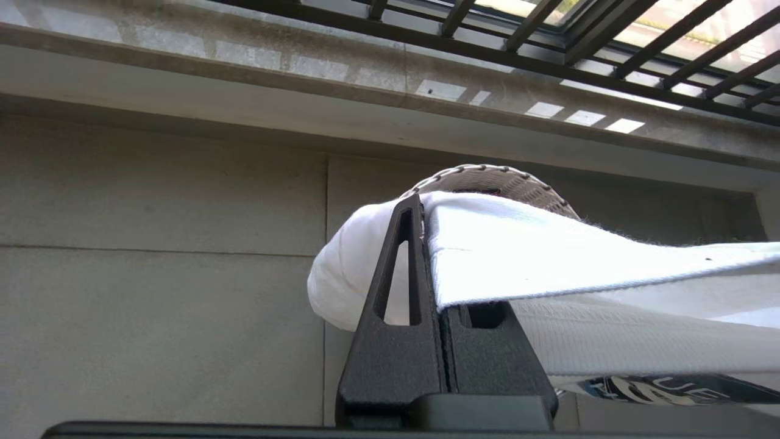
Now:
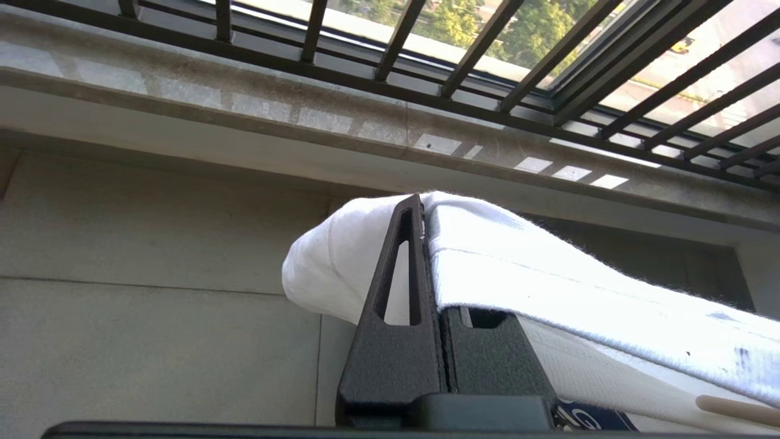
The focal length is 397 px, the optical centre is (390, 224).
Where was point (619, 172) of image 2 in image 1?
[635, 115]
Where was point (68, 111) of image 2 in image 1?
[40, 67]
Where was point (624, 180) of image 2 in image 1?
[640, 124]
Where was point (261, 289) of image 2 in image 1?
[262, 250]
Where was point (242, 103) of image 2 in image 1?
[225, 50]
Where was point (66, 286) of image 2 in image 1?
[62, 253]
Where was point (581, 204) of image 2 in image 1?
[593, 151]
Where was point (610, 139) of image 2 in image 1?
[627, 78]
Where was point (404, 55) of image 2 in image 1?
out of view
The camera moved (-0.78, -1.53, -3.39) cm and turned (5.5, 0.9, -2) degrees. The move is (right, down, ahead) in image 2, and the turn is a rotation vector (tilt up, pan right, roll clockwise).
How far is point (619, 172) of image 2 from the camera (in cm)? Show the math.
Same point in image 1: (635, 115)
Lens distortion: small
With the camera's turn undone = (635, 115) rotated by (-5.5, -0.9, 2) degrees = (625, 164)
Disparity in y = 164 − 172 = -8 px, too small to triangulate
Depth by eye ≈ 97.4 cm
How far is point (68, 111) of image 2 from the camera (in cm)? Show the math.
Same point in image 1: (40, 67)
Lens distortion: small
With the camera's turn undone = (40, 67) rotated by (-5.5, -0.9, 2) degrees = (46, 96)
Disparity in x = 46 − 68 = -22 px
Pixels from centre = 46 − 390 = -344 px
Depth = (focal length × move right − pixels from centre × move ahead) ÷ disparity = (397 × (-0.78) − (-344) × (-3.39)) ÷ (-22) = (-309.66 − 1166.16) ÷ (-22) = -1475.82 ÷ (-22) = 67.1 cm
